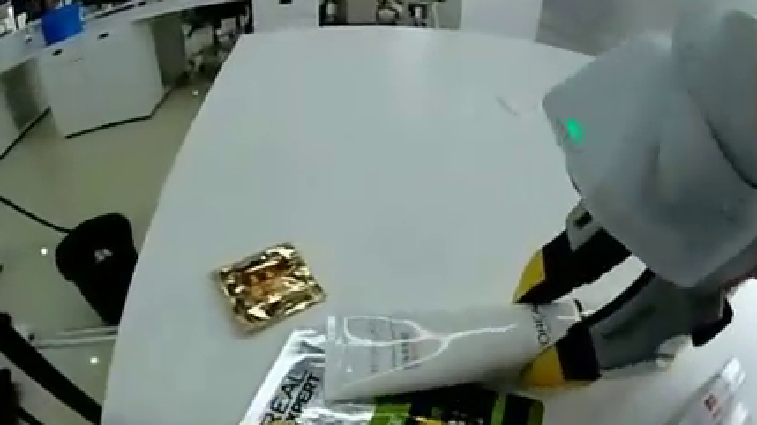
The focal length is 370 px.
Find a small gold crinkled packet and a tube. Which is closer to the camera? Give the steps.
Small gold crinkled packet: pixel (270, 284), depth ≈ 25.1 cm
Tube: pixel (380, 353), depth ≈ 19.8 cm
Comparison: 19.8 < 25.1
Answer: tube
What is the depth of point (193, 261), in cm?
26.7
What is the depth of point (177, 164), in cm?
36.7
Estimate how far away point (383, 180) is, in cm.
34.5
